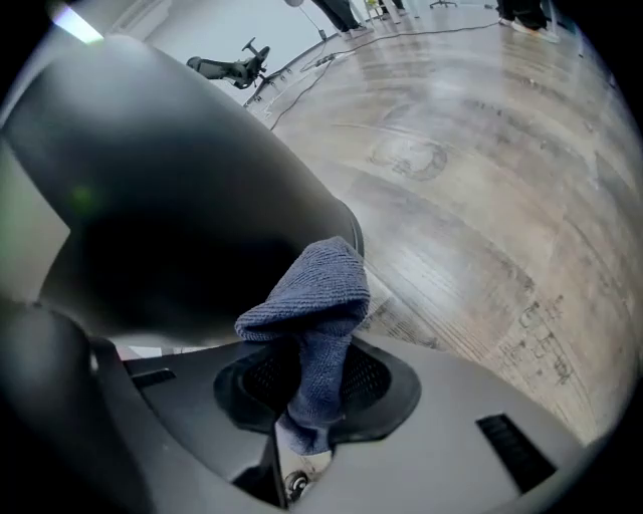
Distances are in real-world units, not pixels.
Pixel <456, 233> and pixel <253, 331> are 19 centimetres apart.
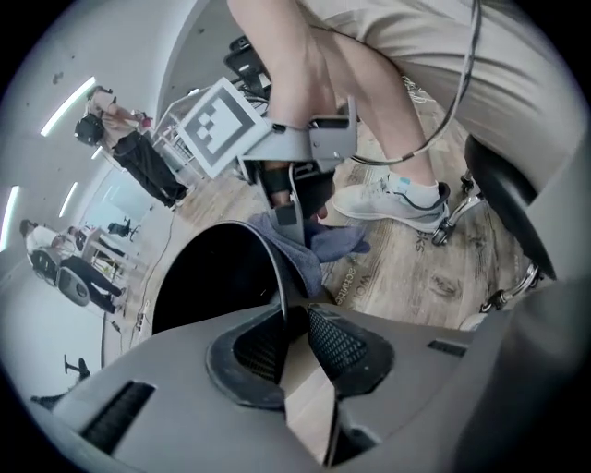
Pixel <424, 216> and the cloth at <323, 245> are 26 centimetres apart.
